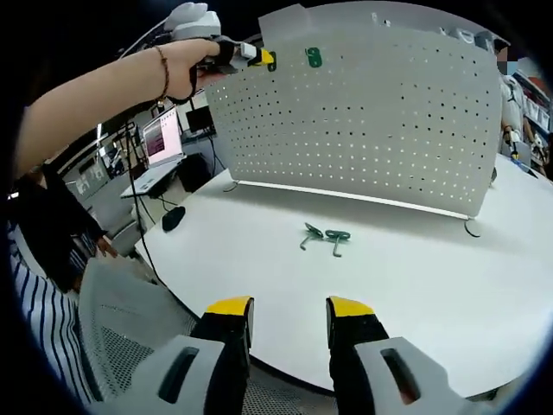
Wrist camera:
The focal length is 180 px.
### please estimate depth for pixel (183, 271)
About 31.5 cm

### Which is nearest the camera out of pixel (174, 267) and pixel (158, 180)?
Pixel (174, 267)

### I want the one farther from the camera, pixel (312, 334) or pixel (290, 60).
Pixel (290, 60)

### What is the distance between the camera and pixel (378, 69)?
About 21.1 cm

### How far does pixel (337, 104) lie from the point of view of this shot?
About 29.4 cm

